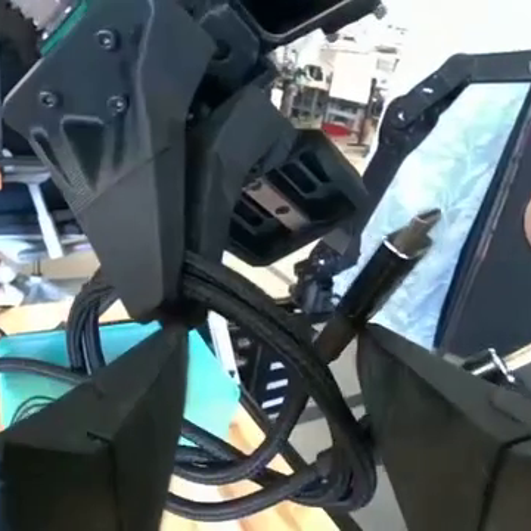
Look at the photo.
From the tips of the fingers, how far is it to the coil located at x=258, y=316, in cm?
0.9 cm
